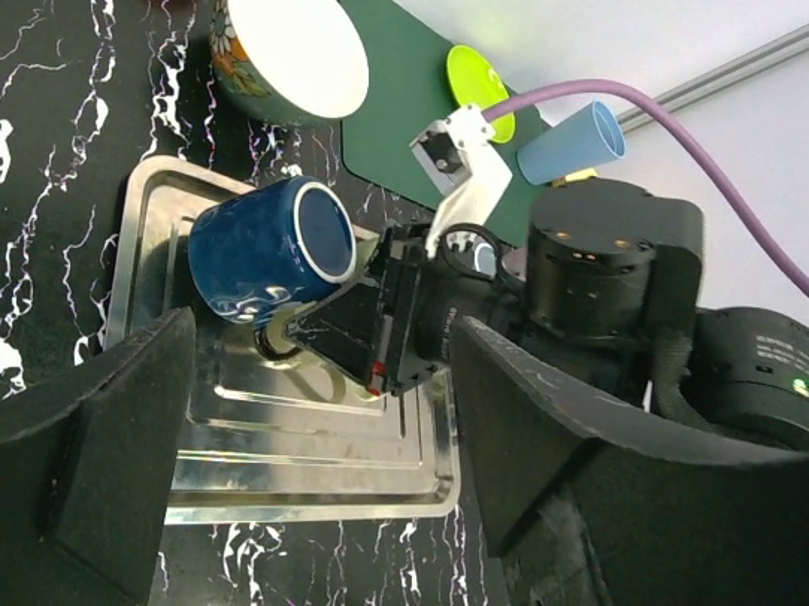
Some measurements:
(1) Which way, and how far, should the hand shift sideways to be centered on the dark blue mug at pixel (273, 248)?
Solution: Left by 4 cm
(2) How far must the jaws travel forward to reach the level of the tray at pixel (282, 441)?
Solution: 10 cm
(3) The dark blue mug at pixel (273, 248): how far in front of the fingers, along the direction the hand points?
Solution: 15 cm
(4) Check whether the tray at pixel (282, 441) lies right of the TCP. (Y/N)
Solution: N
